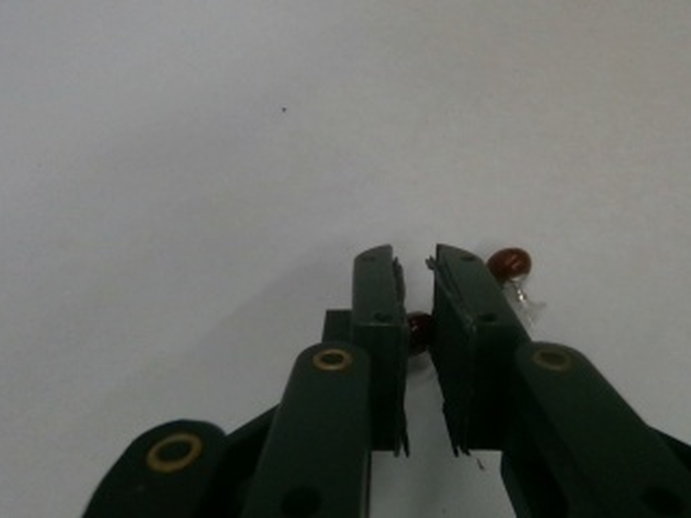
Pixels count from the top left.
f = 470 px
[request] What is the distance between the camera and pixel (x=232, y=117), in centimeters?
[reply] Approximately 14.2 centimeters.
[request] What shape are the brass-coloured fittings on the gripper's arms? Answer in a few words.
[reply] Round rings
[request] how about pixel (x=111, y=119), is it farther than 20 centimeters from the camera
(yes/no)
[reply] No.
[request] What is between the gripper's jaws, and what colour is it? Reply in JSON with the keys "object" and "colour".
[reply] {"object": "small rounded shiny item", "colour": "dark red-brown"}
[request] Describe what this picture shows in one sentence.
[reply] A dark gripper with two jaws reaches over a plain pale surface, with one small reddish-brown item between the jaws and another, with a clear shiny piece attached, just to the right.
